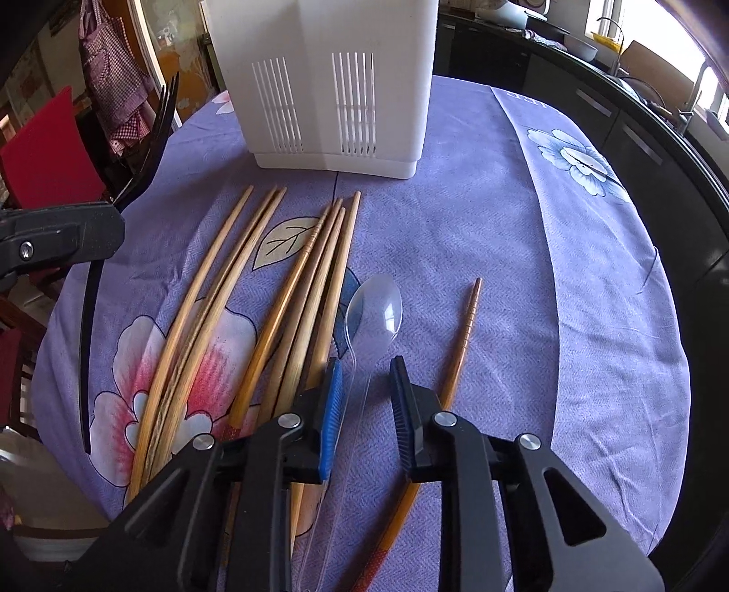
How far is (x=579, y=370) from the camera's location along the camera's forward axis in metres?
0.12

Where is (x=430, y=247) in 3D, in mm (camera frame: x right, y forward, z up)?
(40, 159, 31)

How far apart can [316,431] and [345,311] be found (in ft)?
0.25

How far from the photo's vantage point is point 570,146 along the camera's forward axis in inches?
9.25

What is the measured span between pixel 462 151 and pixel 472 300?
152 millimetres

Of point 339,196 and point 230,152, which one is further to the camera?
point 230,152

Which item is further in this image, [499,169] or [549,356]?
[499,169]

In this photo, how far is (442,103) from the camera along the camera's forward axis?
0.27 m

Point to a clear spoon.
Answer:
(375,310)

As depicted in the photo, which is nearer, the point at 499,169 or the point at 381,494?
the point at 381,494

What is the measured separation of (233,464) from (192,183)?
245 mm

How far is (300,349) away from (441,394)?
0.07 meters

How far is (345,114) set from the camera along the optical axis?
0.15 metres

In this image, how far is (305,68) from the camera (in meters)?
0.12

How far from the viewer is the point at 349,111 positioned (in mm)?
146

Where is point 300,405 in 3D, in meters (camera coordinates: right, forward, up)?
(-0.022, 0.093, -0.037)

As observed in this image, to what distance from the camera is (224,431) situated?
113 millimetres

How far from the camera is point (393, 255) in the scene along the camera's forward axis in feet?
0.53
